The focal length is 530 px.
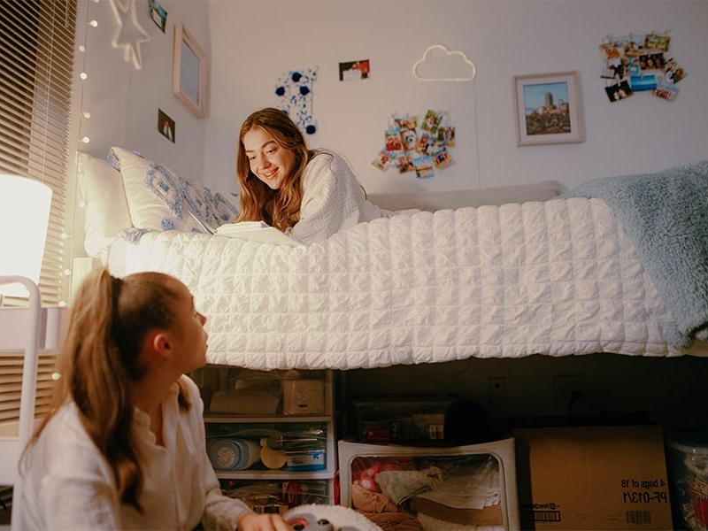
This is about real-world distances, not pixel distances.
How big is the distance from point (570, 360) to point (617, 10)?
4.99 feet

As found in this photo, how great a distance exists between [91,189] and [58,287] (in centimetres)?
28

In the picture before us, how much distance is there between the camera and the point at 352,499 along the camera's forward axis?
139 cm

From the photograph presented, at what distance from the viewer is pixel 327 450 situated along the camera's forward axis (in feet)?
4.81

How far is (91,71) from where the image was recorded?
161cm

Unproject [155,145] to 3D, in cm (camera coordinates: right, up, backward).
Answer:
(-75, 45, -200)

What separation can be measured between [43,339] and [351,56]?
1962mm

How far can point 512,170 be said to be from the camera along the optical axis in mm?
2260

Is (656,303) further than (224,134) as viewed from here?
No

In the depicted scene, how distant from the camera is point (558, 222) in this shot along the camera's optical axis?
43.7 inches

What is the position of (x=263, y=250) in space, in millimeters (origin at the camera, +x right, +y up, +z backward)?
(-209, 34, -1221)

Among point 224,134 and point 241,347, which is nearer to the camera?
point 241,347

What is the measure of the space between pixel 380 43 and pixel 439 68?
29 centimetres

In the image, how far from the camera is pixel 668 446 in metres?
1.47

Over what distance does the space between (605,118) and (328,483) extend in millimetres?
1835

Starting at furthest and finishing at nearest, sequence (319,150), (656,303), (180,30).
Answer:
(180,30)
(319,150)
(656,303)

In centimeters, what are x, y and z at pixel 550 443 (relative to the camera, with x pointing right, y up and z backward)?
(52, -47, -139)

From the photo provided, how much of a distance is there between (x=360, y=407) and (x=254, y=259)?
69 cm

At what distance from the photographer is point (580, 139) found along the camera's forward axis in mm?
2224

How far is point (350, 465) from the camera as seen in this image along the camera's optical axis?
140 centimetres

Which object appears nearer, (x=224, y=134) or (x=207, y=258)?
(x=207, y=258)

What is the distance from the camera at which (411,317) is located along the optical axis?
1.12m

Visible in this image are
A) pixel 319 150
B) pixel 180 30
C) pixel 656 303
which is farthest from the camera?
pixel 180 30
